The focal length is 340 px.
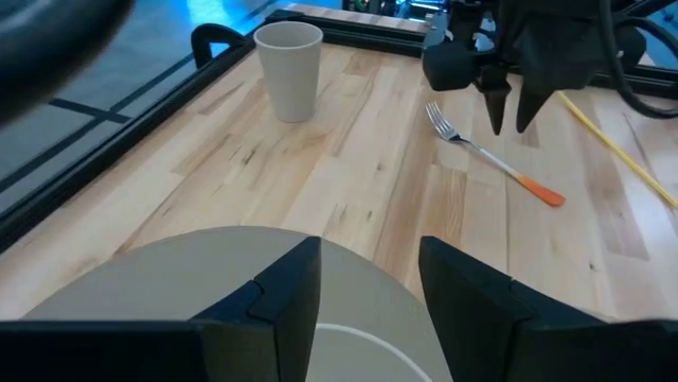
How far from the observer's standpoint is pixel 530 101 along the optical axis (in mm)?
360

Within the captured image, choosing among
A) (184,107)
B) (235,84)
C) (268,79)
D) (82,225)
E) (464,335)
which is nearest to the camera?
(464,335)

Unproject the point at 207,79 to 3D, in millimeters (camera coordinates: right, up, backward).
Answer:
(-213, 182, -541)

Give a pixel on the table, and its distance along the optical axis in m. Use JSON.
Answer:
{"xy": [350, 181], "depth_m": 0.396}

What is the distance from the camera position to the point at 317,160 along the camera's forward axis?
0.421m

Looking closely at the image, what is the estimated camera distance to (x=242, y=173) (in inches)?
15.72

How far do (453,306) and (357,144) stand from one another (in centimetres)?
37.5

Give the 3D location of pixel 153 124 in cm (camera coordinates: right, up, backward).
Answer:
(-25.0, 9.2, -45.2)

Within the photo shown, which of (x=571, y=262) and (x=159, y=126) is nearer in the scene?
(x=571, y=262)

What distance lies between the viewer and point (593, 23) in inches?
10.36

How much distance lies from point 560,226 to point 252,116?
1.325 feet

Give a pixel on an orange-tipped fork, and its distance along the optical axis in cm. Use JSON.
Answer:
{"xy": [496, 160], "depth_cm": 42.5}

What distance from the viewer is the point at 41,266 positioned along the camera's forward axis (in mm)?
305

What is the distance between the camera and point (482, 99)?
53.6 cm

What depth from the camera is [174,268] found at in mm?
307

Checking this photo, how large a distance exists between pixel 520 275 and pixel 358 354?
6.61 inches

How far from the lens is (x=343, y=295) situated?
0.969 ft

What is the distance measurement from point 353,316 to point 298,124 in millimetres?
282

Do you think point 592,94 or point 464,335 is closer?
point 464,335
